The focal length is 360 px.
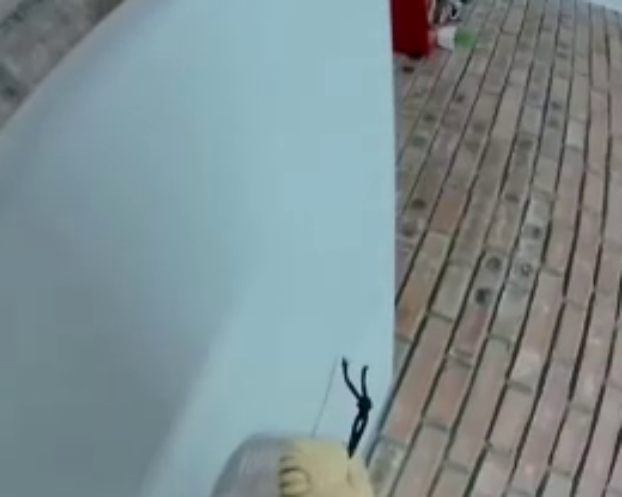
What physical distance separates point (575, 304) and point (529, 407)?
8.65 inches

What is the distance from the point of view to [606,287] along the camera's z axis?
1.898 feet

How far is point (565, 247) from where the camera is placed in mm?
636

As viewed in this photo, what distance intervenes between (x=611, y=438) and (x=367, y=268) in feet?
1.992

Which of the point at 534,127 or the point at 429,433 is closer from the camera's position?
the point at 429,433

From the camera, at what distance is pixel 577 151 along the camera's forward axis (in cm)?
75.7

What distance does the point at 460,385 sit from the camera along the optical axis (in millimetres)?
537

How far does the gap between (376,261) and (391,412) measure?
425 mm

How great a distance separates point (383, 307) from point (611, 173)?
2.658ft

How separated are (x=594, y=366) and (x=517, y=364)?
0.148 metres

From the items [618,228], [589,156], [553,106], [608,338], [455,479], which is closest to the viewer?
[455,479]

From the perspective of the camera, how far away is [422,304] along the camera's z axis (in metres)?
0.625

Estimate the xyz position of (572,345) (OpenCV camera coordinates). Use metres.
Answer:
(0.464, 0.146, 0.535)

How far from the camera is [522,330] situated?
0.567 meters

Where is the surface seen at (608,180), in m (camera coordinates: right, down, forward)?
(0.665, -0.195, 0.705)

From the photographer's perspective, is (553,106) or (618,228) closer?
(618,228)

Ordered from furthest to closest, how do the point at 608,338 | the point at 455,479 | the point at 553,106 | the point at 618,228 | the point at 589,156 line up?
the point at 553,106 > the point at 589,156 > the point at 618,228 > the point at 608,338 > the point at 455,479

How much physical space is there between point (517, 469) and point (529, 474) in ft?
0.074

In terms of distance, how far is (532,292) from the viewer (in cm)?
60.0

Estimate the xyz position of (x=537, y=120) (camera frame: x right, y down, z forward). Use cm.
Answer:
(54.2, -34.2, 82.2)

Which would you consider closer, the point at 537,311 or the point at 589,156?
the point at 537,311

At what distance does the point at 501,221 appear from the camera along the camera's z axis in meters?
0.688

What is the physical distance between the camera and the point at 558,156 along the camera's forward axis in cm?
75.6
